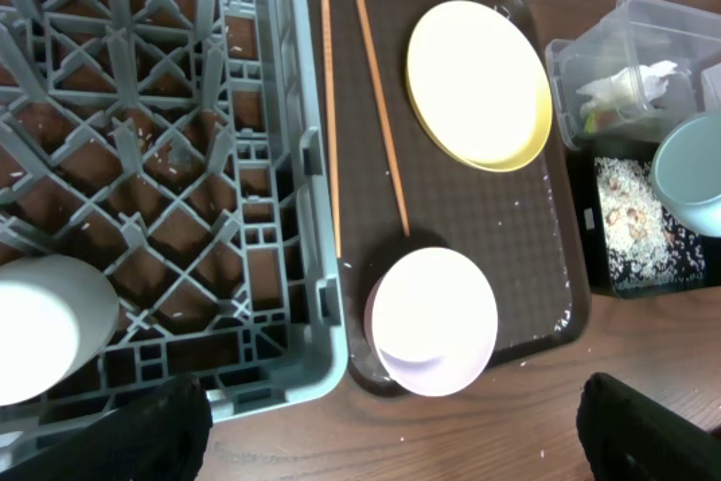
Prompt: Which way do you tap the small white cup at (36,310), left or right in this view, to close the gap between it and the chopstick at (392,163)?
A) right
B) left
Response: A

Prompt: After trading the spots of the chopstick at (392,163) and the small white cup at (36,310), which way would the chopstick at (392,163) have moved in the picture, left or right?
A) right
B) left
Response: B

Prompt: Suppose the lens is sharp at the distance of the chopstick at (392,163). Is the small white cup at (36,310) blurry from being in front of the focus or behind the focus?
A) in front of the focus
B) behind the focus
Response: A

Prompt: If you cut the picture in two and binned the half with the yellow plate at (475,74), which half, right or left, did you bin?
A) left
B) right
Response: B

Prompt: If an editor dragged the two together until they overlapped, respecting occlusion by depth, which of the small white cup at (36,310) or the chopstick at (392,163) would stay fully visible?
A) the small white cup
B) the chopstick
Response: A

